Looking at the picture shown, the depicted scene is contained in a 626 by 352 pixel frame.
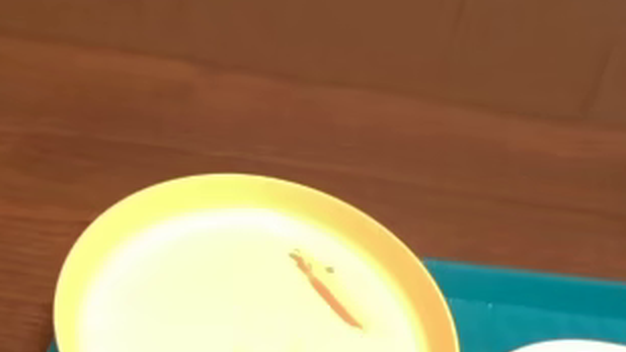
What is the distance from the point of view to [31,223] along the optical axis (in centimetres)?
36.3

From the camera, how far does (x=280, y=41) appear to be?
0.60 m

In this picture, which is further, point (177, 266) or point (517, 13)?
point (517, 13)

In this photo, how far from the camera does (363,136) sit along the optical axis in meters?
0.54

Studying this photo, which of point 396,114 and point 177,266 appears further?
point 396,114

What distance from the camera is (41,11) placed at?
566mm

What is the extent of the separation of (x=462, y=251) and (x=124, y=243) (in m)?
0.21

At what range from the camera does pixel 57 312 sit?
27.0 cm

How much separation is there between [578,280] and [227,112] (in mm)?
277

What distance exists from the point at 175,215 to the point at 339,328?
0.10 metres

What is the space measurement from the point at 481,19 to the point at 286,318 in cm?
38.2

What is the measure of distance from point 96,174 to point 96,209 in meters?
0.04

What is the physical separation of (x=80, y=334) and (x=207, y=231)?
0.309ft

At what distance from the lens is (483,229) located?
0.45 m

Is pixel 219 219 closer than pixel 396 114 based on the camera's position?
Yes

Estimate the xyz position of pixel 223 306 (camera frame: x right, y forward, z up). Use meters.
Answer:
(-0.044, 0.320, -0.064)

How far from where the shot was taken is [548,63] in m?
0.63

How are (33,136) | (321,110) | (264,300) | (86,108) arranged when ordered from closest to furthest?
(264,300) < (33,136) < (86,108) < (321,110)

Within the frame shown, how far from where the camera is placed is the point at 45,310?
1.021ft

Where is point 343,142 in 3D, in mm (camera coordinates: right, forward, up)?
(22, 518, 26)

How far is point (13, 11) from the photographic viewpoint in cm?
56.5

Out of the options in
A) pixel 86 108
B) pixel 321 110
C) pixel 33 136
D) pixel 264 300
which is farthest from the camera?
pixel 321 110

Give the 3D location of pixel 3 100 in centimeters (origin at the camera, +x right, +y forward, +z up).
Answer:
(-23.4, 47.1, 5.7)
